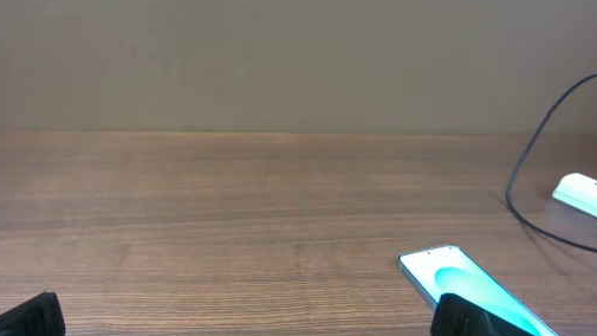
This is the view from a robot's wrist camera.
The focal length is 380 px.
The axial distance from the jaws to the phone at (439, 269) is 0.21 m.
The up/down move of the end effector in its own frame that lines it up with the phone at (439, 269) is 0.16 m down.
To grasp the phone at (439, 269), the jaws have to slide right.
